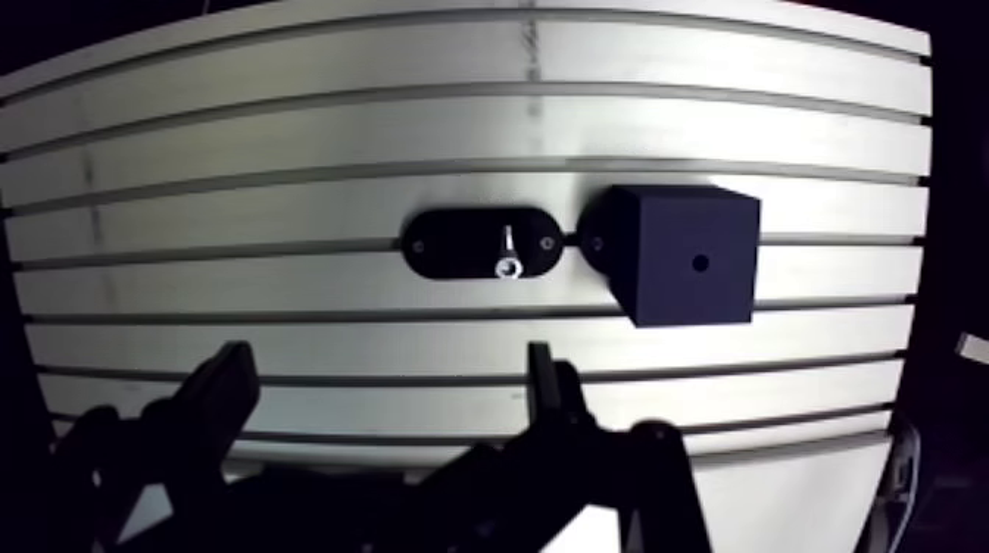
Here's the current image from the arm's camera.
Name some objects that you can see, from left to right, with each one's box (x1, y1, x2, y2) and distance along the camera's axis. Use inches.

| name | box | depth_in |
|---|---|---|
| black oval plate | [400, 207, 564, 279] | 14.0 |
| silver metal peg | [494, 225, 524, 279] | 12.9 |
| dark blue cube | [605, 185, 759, 327] | 11.9 |

